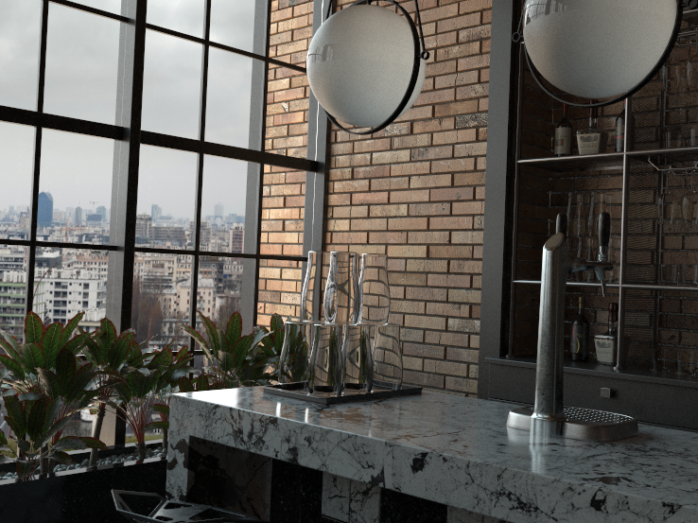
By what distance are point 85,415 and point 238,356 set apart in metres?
0.75

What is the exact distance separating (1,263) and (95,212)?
48 cm

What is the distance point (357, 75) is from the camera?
2.23 metres

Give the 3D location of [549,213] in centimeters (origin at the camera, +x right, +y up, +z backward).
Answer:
(102, 25, -421)

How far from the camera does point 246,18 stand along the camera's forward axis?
14.8 ft

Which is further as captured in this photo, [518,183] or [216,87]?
[216,87]

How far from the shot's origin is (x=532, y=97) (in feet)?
13.4

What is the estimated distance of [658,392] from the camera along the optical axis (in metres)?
3.27

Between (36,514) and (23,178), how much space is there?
1414 mm

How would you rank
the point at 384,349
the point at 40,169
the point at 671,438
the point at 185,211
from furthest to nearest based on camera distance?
the point at 185,211, the point at 40,169, the point at 384,349, the point at 671,438

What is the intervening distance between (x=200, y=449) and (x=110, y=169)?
2.01 metres

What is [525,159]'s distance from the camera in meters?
3.91

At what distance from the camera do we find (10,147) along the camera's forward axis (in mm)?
3647

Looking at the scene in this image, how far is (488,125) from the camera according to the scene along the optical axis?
401cm

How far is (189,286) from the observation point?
4279 mm

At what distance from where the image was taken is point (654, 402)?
10.8ft

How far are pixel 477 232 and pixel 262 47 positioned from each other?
1.58 metres

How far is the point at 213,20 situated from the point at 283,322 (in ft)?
5.22

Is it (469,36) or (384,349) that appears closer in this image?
(384,349)

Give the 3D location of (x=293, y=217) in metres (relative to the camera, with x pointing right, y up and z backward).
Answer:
(-0.31, 0.25, -4.75)

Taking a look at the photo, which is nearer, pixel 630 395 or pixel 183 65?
pixel 630 395

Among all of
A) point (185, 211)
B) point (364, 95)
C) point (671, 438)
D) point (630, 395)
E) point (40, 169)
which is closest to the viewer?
point (671, 438)

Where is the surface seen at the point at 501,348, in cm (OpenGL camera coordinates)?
(72, -41, -393)
